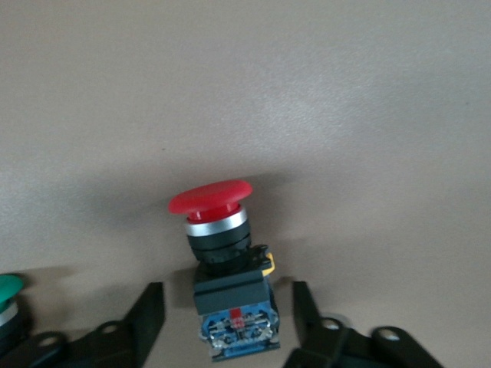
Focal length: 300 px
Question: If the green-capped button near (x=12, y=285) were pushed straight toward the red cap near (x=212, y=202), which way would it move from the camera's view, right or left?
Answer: right

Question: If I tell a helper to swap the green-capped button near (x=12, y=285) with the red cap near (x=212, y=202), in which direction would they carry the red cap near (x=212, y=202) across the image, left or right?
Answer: left

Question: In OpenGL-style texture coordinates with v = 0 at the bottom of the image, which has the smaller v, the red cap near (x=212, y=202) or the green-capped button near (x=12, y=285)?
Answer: the green-capped button

